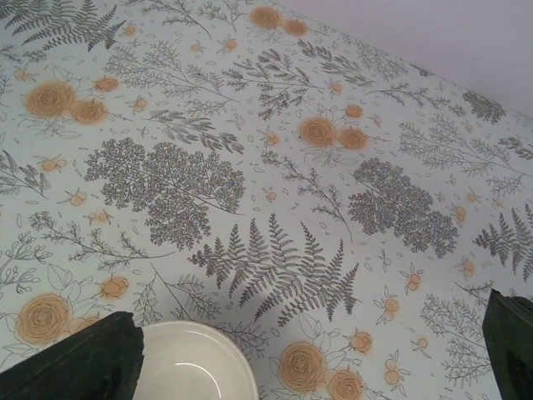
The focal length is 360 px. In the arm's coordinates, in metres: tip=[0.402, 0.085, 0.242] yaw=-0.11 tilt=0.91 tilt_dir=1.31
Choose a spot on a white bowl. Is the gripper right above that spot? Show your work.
White bowl: pixel (196, 368)
Spot straight below the gripper: (264, 362)
Offset right in the picture ≈ -0.056 m
Offset up in the picture ≈ -0.005 m
Picture right, in the arm's axes = (cos(yaw), sin(yaw)) = (cos(-0.11), sin(-0.11)) = (0.994, -0.110)
Picture up, in the arm's axes = (-sin(yaw), cos(yaw)) = (0.110, 0.994)
Move = offset right × picture right + offset up × picture up = -0.056 × (0.994, -0.110) + (-0.005) × (0.110, 0.994) = (-0.056, 0.001) m
New position = tip + move = (0.402, 0.085) + (-0.056, 0.001) = (0.346, 0.086) m
Length of the move = √((-0.056)² + 0.001²) = 0.056 m
Lined up (within 0.02 m)? 0.056 ≥ 0.02, so no
